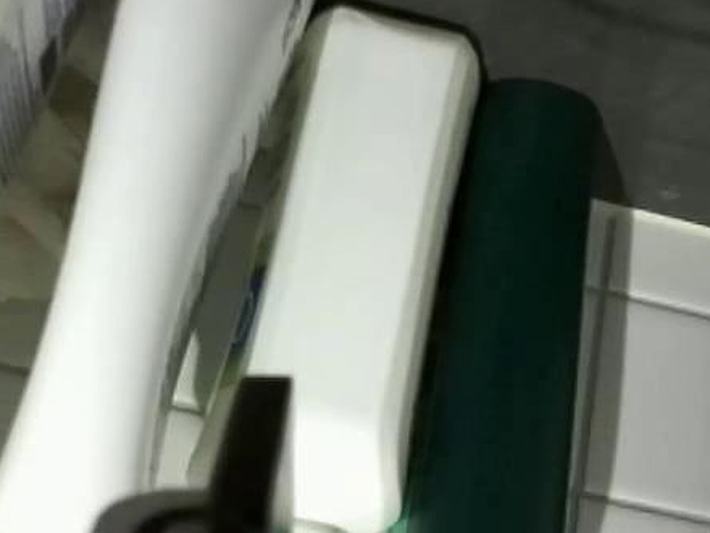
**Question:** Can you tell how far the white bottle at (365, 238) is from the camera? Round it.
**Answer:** Maybe 12in.

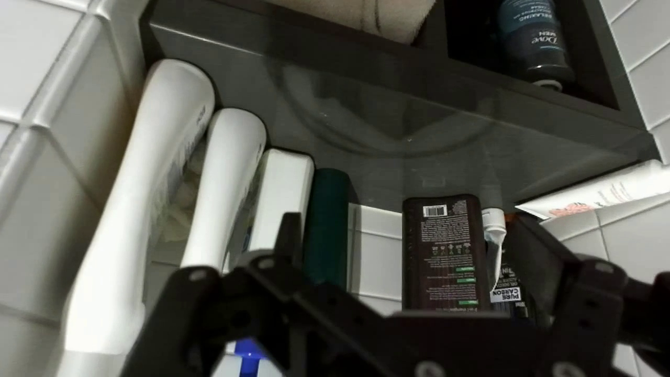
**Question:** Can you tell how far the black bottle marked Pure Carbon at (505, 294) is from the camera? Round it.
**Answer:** Maybe 16in.

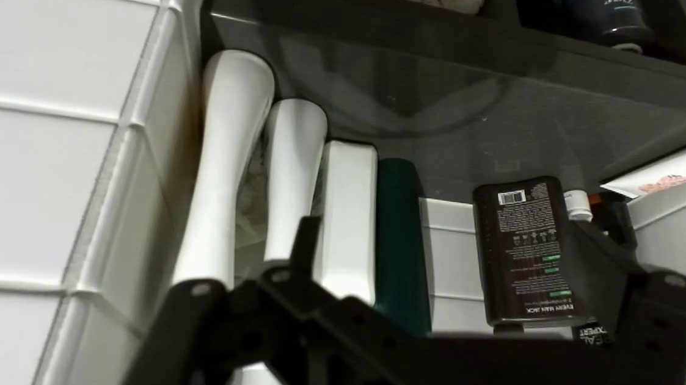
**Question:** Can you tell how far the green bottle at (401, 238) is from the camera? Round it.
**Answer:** Maybe 15in.

